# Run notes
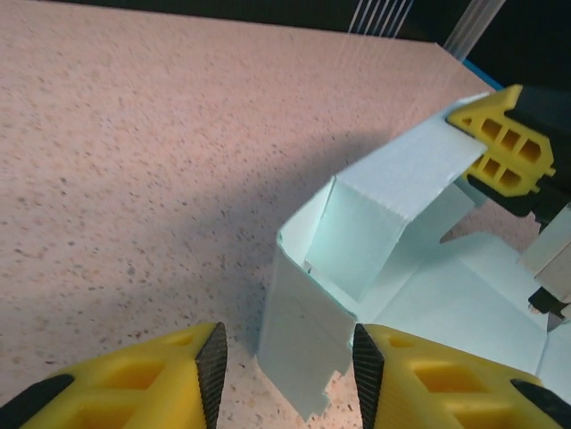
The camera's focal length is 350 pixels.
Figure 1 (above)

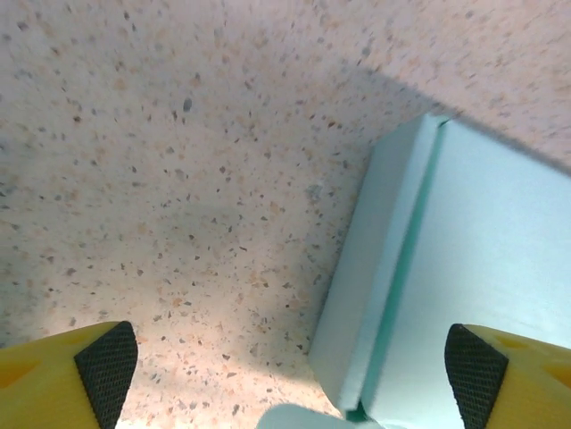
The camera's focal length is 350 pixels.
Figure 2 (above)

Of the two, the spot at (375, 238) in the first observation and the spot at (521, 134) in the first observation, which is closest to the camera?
The spot at (375, 238) in the first observation, it seems.
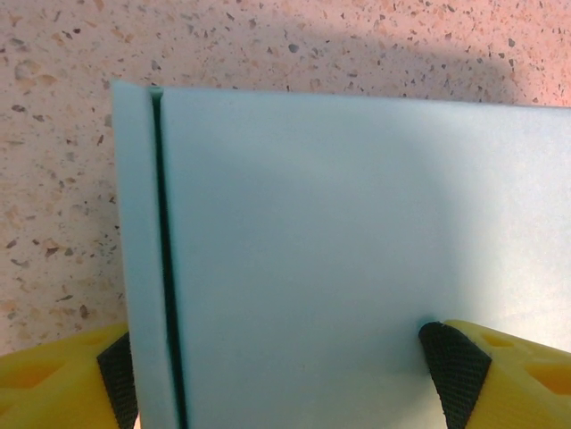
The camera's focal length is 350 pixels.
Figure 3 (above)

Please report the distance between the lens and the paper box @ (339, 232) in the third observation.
About 0.091 metres.
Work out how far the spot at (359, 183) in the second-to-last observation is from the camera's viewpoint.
Maybe 0.157 metres.
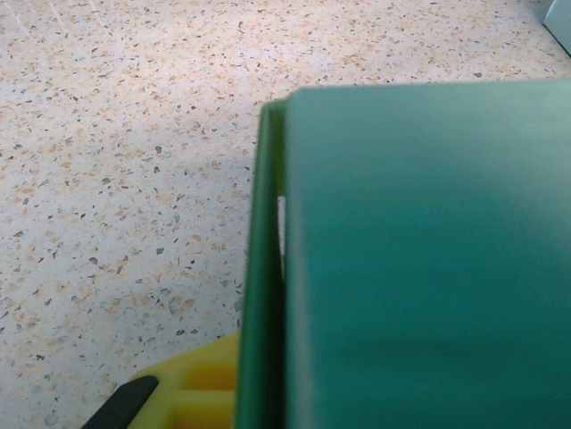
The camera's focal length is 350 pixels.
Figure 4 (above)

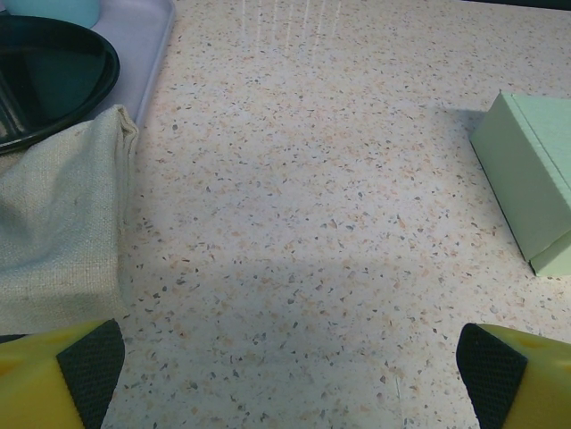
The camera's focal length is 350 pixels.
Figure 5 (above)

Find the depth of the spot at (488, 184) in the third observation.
0.108 metres.
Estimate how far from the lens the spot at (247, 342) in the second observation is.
About 0.142 metres from the camera.
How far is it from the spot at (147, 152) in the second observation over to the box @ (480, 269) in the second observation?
That's roughly 0.130 metres.
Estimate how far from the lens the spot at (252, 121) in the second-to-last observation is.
It's about 0.169 metres away.
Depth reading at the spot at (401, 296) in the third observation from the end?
Estimated at 0.097 metres.
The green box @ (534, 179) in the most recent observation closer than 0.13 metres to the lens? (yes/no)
No
